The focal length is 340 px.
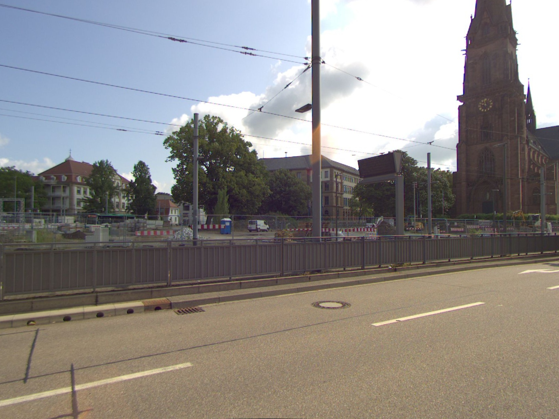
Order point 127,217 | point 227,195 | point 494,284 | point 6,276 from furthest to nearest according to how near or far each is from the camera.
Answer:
point 127,217, point 227,195, point 494,284, point 6,276

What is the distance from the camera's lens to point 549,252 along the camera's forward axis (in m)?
16.7

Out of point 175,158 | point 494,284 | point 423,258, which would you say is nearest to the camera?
point 494,284

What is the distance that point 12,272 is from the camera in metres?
5.84

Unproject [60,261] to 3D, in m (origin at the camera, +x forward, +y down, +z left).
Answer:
(6.22, 0.91, 4.03)

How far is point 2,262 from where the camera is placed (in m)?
5.79

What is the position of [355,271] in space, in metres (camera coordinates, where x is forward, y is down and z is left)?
(10.03, 1.72, -2.18)

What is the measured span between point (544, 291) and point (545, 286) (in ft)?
2.47

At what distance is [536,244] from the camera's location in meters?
16.4

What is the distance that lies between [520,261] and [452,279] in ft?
21.8

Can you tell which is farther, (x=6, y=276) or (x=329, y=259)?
(x=329, y=259)

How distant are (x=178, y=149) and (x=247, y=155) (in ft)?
41.4

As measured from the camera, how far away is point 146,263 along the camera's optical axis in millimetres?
7013

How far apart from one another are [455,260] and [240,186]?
169 ft

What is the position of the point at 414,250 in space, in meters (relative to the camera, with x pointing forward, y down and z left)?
(11.67, 1.31, -4.52)

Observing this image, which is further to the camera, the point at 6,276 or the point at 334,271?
the point at 334,271

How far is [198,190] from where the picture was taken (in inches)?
2402

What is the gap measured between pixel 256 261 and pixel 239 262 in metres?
0.46

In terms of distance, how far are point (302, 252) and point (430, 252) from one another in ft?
18.0

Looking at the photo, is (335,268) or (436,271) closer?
(335,268)

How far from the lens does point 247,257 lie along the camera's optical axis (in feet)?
27.2

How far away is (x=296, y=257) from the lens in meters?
9.03

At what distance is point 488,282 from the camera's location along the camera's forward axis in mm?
9073
